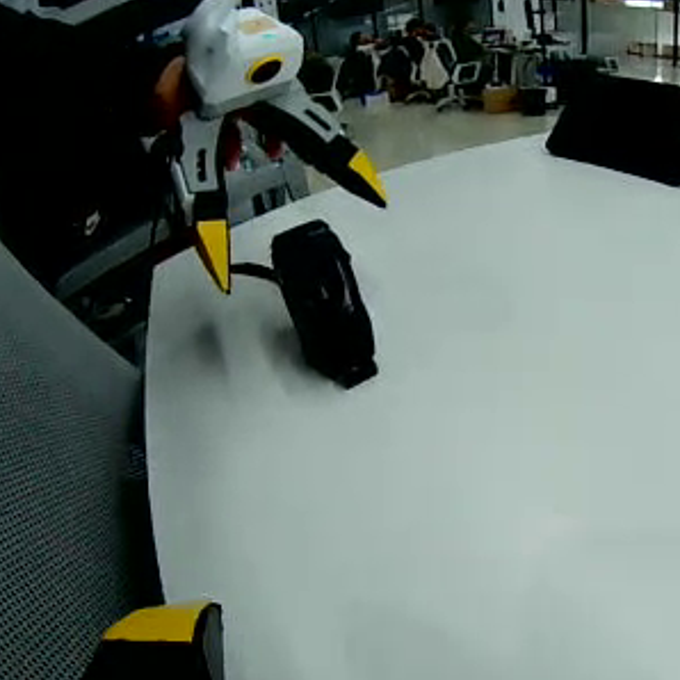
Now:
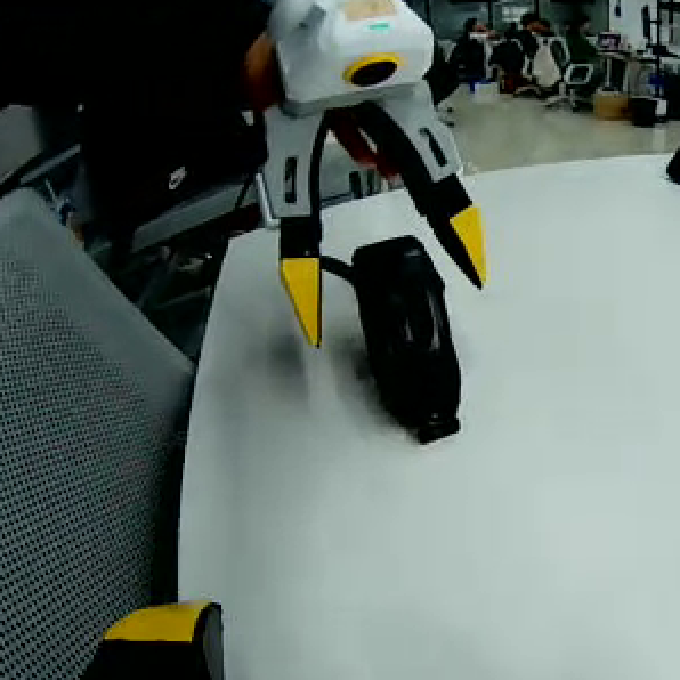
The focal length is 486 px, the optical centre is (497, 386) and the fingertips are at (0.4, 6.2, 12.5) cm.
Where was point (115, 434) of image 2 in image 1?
[78, 437]
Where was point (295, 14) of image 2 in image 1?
[206, 39]
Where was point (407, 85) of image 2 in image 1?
[289, 81]
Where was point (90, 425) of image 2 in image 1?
[56, 430]
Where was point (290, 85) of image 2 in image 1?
[207, 91]
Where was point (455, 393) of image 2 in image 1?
[369, 340]
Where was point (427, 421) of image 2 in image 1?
[348, 371]
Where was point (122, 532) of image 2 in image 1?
[94, 531]
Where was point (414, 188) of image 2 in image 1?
[308, 152]
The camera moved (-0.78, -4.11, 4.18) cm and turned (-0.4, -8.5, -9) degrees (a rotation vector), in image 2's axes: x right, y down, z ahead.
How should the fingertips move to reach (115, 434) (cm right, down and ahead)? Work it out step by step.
Match in image 1: (78, 437)
Lens distortion: too large to triangulate
Estimated depth: about 23.3 cm
Right of the camera: about -23.8 cm
Down from the camera: about 3.0 cm
From the fingertips = (right, down, depth) - fingertips = (-23.8, 3.0, 23.3) - (0.4, 6.2, 12.5) = (-24.2, -3.2, 10.8) cm
Between the fingers? no
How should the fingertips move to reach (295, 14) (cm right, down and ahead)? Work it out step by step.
Match in image 1: (206, 39)
Lens distortion: too large to triangulate
Estimated depth: about 16.2 cm
Right of the camera: about -9.4 cm
Down from the camera: about -17.3 cm
From the fingertips = (right, down, depth) - fingertips = (-9.4, -17.3, 16.2) - (0.4, 6.2, 12.5) = (-9.8, -23.5, 3.7) cm
Between the fingers? no
